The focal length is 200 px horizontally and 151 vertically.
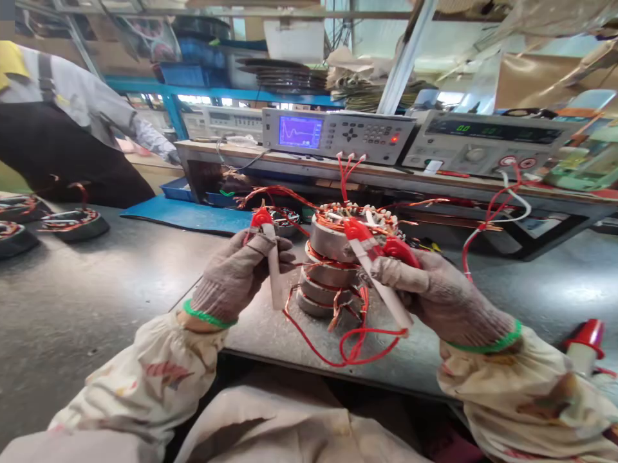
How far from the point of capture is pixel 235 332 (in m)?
0.376

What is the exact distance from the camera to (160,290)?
0.442 meters

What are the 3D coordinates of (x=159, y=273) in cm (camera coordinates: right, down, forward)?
(-38.7, 14.5, 50.3)

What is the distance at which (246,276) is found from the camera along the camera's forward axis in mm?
199

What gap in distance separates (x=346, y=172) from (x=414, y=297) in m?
0.434

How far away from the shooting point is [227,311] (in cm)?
19.0

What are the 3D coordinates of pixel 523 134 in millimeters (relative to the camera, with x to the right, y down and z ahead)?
(492, -294, 489)

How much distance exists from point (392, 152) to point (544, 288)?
2.152 ft

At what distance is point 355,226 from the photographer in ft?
0.654

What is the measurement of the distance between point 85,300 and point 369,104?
1.564 m

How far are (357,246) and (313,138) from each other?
20.23 inches

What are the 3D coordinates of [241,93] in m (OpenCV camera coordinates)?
(-0.449, -1.216, 1.324)

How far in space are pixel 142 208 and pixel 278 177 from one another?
1.912 ft

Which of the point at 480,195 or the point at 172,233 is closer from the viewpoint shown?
the point at 480,195

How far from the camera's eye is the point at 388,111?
0.810 m

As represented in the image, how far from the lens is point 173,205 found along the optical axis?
0.742 m

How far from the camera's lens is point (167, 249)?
570 millimetres

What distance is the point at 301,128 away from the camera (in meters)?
0.551

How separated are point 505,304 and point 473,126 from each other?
57.4cm
